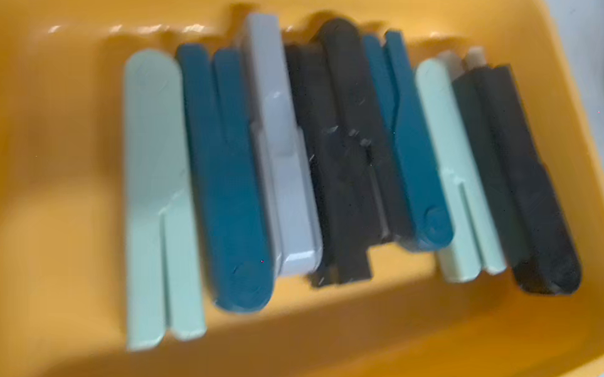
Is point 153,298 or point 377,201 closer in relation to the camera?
point 153,298

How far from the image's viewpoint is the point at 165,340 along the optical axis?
8.70 inches

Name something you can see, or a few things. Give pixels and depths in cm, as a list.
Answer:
- pruning pliers (227, 180): 22.1 cm

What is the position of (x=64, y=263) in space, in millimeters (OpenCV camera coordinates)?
(-121, 36, 207)

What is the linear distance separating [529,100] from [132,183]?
27.0 centimetres

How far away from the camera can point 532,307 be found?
30.5 cm

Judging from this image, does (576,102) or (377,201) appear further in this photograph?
(576,102)

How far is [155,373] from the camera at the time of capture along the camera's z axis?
0.22 meters

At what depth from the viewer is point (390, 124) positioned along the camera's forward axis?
276 millimetres

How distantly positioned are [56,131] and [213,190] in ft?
0.30

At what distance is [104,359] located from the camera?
8.17 inches

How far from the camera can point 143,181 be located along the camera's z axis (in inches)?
8.05

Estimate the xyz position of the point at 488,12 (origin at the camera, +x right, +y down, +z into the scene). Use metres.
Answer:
(0.134, -0.120, 0.313)

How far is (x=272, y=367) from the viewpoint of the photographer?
241 millimetres

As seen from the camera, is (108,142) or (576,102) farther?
(576,102)

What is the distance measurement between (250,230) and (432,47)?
0.702 feet

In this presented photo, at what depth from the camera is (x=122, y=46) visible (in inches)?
9.33

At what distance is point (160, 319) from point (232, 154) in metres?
0.09
